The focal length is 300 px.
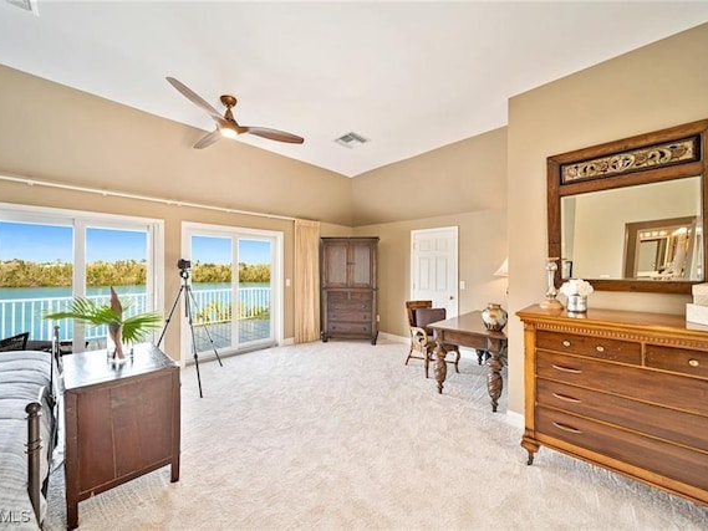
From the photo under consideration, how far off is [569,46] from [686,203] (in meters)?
1.31

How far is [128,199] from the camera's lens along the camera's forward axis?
3.43 metres

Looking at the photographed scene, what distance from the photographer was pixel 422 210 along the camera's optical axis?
524cm

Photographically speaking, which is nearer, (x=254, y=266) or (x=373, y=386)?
(x=373, y=386)

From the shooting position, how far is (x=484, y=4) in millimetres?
1814

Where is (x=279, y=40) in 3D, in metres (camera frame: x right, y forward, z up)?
(-0.54, 2.06, 1.59)

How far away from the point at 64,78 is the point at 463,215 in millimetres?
5023

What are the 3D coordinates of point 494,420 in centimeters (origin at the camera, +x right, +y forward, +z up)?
(126, 274, -141)

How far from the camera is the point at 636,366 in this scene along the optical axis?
1.76 metres

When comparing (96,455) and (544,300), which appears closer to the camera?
(96,455)

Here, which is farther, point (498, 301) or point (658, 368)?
point (498, 301)

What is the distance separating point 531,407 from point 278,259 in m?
4.15

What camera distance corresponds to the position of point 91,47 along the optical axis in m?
2.15

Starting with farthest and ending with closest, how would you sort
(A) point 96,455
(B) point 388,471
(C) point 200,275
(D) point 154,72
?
1. (C) point 200,275
2. (D) point 154,72
3. (B) point 388,471
4. (A) point 96,455

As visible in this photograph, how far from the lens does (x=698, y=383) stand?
1608 mm

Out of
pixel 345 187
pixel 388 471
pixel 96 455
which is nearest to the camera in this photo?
pixel 96 455

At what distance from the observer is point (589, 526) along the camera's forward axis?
164cm

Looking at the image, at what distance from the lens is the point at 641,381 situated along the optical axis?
1.75 m

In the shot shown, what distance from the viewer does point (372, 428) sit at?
8.44 feet

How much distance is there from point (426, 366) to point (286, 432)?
6.48 ft

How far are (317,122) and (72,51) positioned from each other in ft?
6.88

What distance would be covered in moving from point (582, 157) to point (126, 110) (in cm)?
425

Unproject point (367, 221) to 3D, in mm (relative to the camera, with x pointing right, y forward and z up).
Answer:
(251, 6110, 895)
